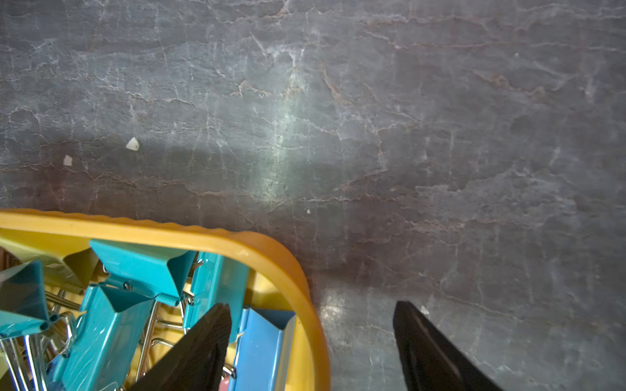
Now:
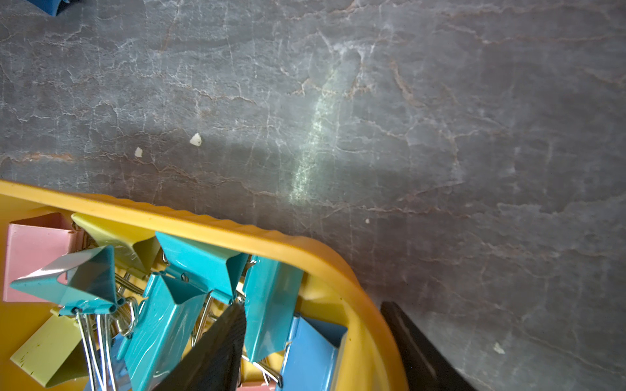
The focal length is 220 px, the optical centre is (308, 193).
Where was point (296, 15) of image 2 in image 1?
[228, 19]
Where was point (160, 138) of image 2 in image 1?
[92, 144]
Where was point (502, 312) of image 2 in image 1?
[425, 279]
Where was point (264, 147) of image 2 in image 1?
[206, 148]
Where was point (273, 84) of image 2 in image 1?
[210, 86]
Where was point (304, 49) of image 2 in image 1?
[238, 51]
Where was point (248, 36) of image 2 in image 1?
[182, 38]
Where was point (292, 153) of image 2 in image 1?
[233, 153]
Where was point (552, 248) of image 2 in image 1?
[459, 220]
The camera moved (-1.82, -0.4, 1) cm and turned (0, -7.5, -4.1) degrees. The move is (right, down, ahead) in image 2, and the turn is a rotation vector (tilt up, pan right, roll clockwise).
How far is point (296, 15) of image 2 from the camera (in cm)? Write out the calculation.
Match in image 1: (228, 19)
Lens distortion: small, but non-square pixels can throw off triangulation
Depth by eye ≈ 14.4 cm
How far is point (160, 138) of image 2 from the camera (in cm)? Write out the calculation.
Match in image 1: (92, 144)
Lens distortion: small
With the camera's turn undone = (92, 144) rotated by (0, 7.5, 4.1) degrees = (146, 136)
Shift in x = 146 - 160 = -14 px
Pixels from centre = 146 - 308 = -162 px
Depth = (focal length × move right - pixels from centre × move ahead) / shift = (220 × (-1.82) - (-162) × 1) / (-14) = (-400.4 - (-162)) / (-14) = -238.4 / (-14) = 17.0 cm
